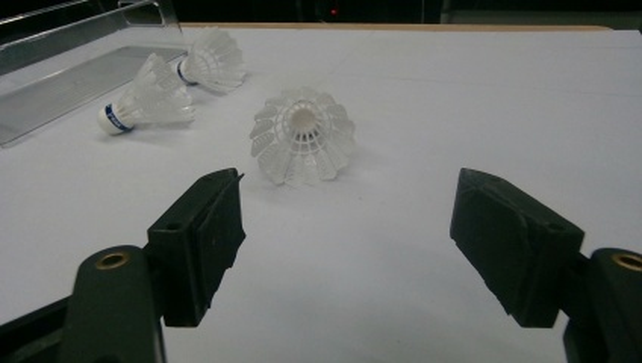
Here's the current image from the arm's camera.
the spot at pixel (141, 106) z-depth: 27.5cm.
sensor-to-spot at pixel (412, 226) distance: 17.8cm.
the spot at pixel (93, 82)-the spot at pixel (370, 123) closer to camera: The spot at pixel (370, 123).
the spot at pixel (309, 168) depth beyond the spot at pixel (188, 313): 14.3cm.
